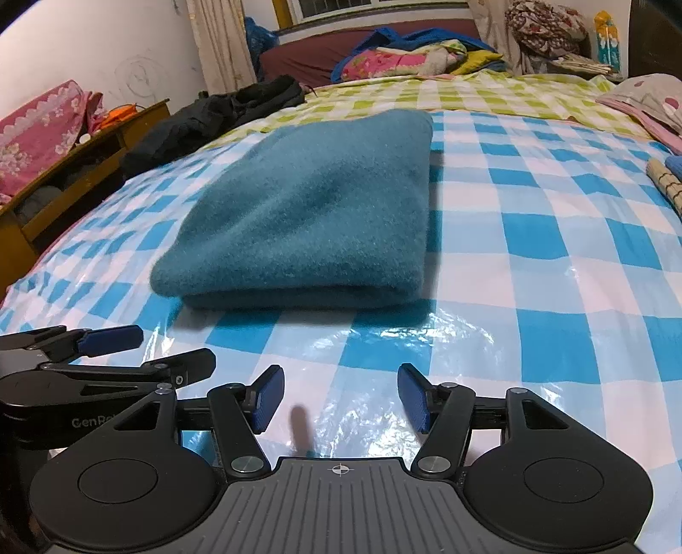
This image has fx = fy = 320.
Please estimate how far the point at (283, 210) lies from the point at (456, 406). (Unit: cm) 18.6 cm
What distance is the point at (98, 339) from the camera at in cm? 17.3 cm
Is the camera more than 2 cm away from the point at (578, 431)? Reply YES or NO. YES
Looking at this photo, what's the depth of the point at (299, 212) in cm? 22.5 cm
